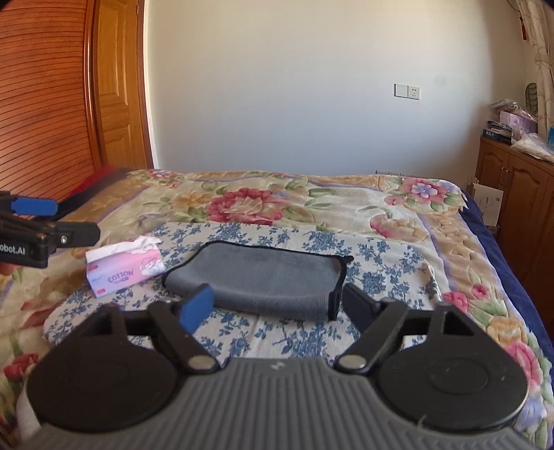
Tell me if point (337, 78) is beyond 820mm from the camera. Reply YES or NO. YES
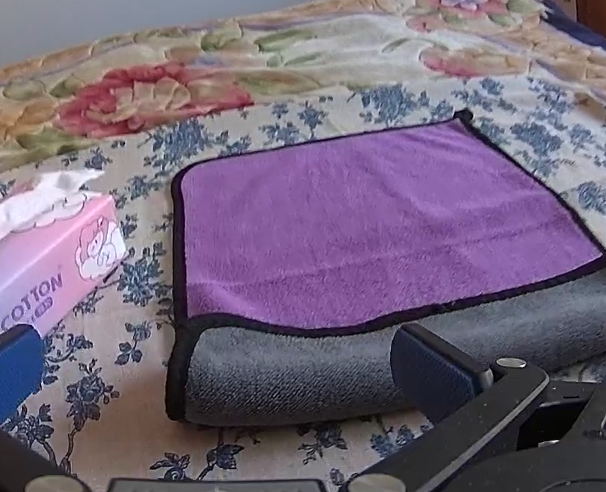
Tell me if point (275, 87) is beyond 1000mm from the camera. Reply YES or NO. NO
